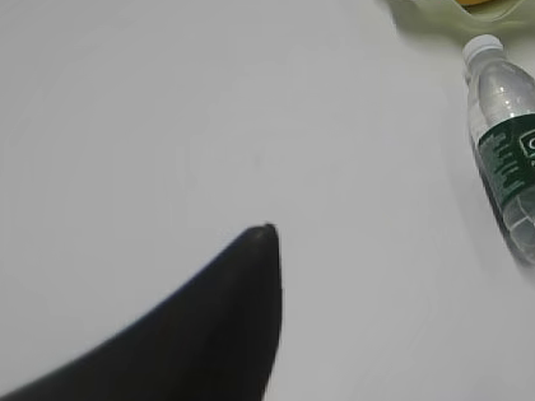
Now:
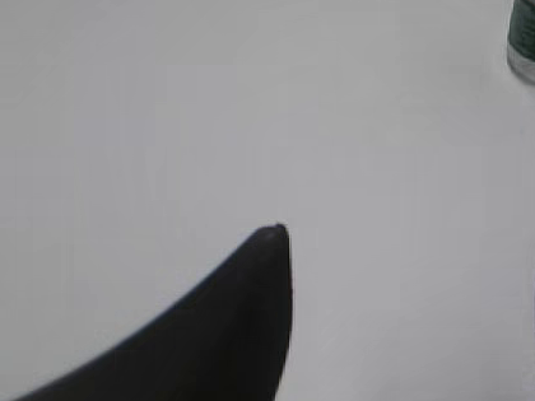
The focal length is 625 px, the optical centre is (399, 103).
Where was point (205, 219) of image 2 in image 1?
[137, 312]
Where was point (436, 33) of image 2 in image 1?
[379, 100]
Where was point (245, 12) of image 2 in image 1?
[182, 91]
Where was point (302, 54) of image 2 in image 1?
[242, 129]
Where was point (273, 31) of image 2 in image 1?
[211, 108]
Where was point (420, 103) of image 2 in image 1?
[367, 171]
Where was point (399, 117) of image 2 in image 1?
[345, 187]
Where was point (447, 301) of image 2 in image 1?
[405, 379]
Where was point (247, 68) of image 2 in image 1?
[184, 147]
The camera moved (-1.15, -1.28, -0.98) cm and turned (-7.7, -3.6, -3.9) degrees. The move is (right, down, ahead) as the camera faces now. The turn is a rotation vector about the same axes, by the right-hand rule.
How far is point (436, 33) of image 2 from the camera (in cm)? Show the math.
Same point in image 1: (379, 100)
Lens distortion: small
Without the rotation = (379, 100) rotated by (7.7, 3.6, 3.9) degrees = (421, 15)
Parallax in y = 15 - 33 = -18 px
Pixels from centre = 15 - 103 = -88 px
Depth = (focal length · move down - pixels from centre · move ahead) / parallax = (625 · (-1.28) - (-88) · (-0.98)) / (-18) = (-800 - 86.24) / (-18) = -886.24 / (-18) = 49.2 cm
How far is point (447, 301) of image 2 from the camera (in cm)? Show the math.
Same point in image 1: (405, 379)
Lens distortion: small
Without the rotation = (405, 379) rotated by (7.7, 3.6, 3.9) degrees = (428, 285)
Parallax in x = 428 - 447 = -19 px
Pixels from centre = 428 - 399 = 29 px
Depth = (focal length · move right - pixels from centre · move ahead) / parallax = (625 · (-1.15) - 29 · (-0.98)) / (-19) = (-718.75 - (-28.42)) / (-19) = -690.33 / (-19) = 36.3 cm
